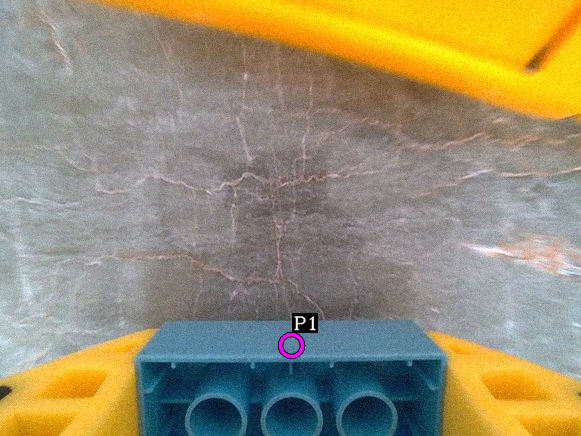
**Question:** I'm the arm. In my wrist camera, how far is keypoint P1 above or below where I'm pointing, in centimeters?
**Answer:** 1.3 up

